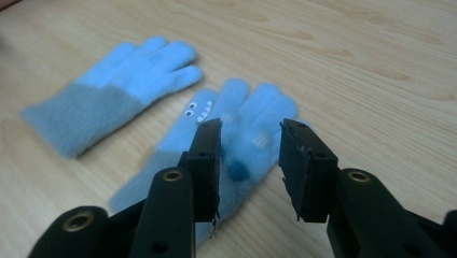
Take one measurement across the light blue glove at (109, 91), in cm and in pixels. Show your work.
Physical size ≈ 12.7 cm
Edge pixels: (41, 134), (188, 44)
Size in pixels = √((188 − 41)² + (134 − 44)²) = 172 px
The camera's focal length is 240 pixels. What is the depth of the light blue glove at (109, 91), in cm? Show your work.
Depth = focal length × physical size ÷ size in pixels = 240 × 12.7 ÷ 172 = 17.7 cm
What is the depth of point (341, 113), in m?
0.17
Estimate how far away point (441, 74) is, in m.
0.19
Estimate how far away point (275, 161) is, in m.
0.14
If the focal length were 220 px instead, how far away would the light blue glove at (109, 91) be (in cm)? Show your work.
Depth = focal length × physical size ÷ size in pixels = 220 × 12.7 ÷ 172 = 16.2 cm
